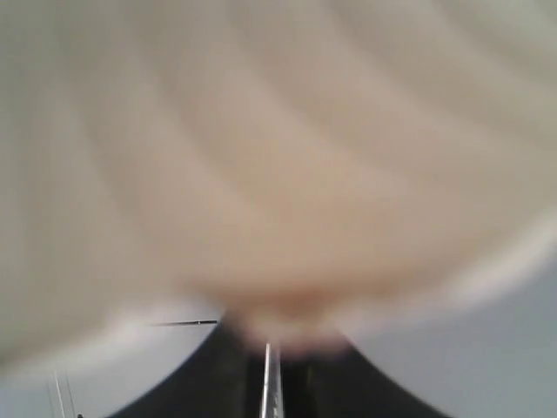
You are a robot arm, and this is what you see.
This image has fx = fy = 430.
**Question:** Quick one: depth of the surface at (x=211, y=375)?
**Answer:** ~0.070m

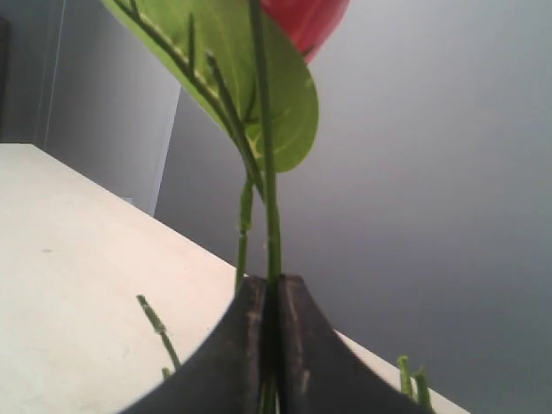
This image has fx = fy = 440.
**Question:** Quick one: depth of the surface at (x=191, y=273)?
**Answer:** ~0.604m

